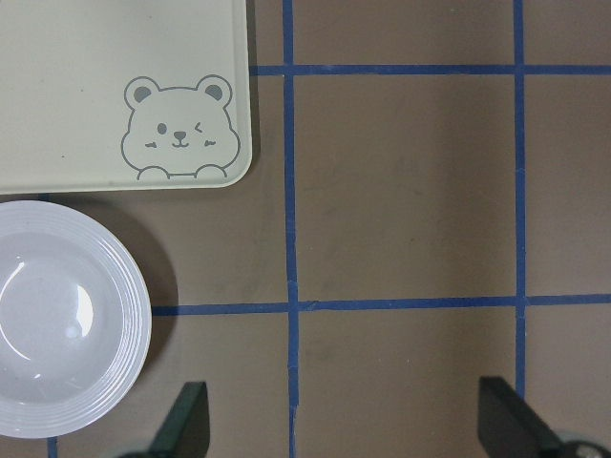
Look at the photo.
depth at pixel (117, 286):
42.1 cm
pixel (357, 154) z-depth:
45.1 cm
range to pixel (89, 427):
45.2 cm
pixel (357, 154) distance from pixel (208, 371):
26.9 cm
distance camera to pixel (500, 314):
46.5 cm
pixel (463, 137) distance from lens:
45.5 cm
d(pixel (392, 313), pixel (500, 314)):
11.4 cm
